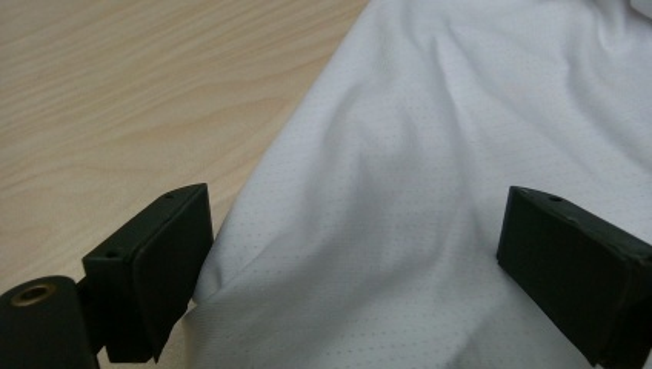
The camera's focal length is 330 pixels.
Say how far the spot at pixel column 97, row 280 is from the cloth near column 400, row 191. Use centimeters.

7.7 centimeters

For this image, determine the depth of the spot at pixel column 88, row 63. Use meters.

0.157 meters

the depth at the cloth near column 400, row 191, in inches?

3.9 inches

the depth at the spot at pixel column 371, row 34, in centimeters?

15.2 centimeters

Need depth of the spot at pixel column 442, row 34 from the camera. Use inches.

6.0 inches

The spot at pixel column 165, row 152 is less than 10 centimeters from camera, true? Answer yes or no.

no

